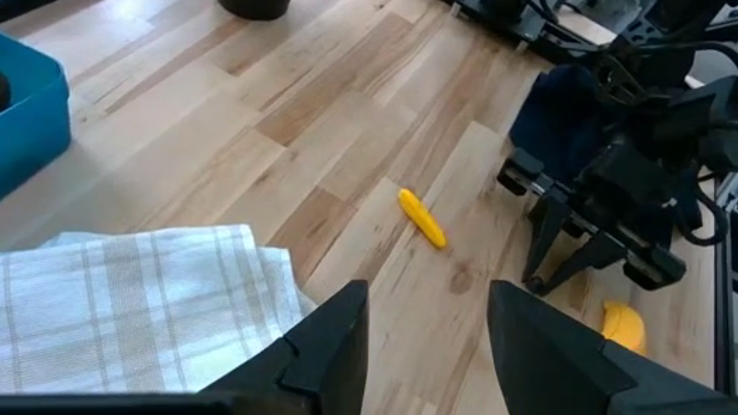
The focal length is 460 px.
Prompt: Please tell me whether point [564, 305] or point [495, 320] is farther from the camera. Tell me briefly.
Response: Point [564, 305] is deeper.

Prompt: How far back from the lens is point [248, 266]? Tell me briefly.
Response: Its depth is about 317 mm.

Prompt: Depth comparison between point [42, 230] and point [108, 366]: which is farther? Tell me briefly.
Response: Point [42, 230] is the farther one.

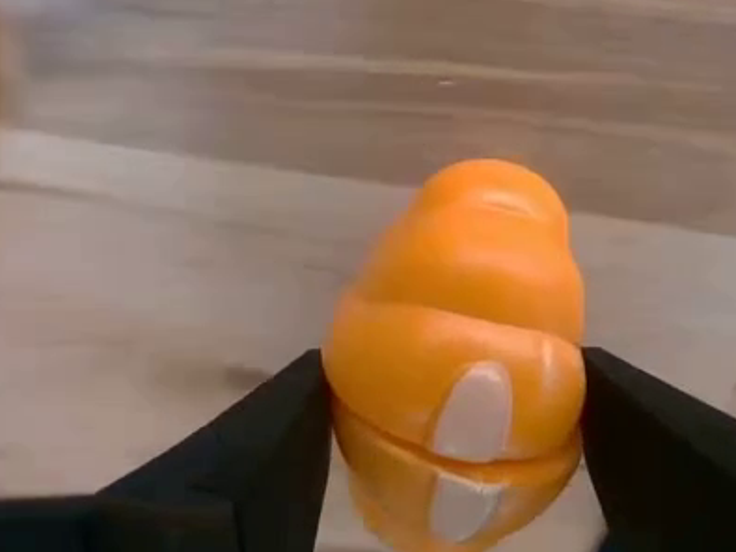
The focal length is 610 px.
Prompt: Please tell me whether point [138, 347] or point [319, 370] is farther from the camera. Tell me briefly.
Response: Point [138, 347] is deeper.

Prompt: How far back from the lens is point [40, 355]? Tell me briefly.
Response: Its depth is about 134 mm.

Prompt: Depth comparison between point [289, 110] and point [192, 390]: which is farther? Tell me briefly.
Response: Point [192, 390] is the farther one.

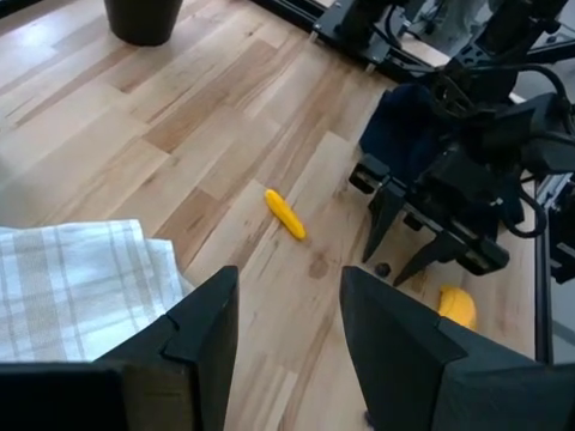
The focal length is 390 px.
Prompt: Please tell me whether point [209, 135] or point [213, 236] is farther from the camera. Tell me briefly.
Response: Point [209, 135] is deeper.

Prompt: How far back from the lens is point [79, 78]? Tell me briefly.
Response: Its depth is about 435 mm.

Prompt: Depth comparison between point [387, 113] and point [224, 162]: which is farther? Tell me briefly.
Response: Point [387, 113] is the farther one.

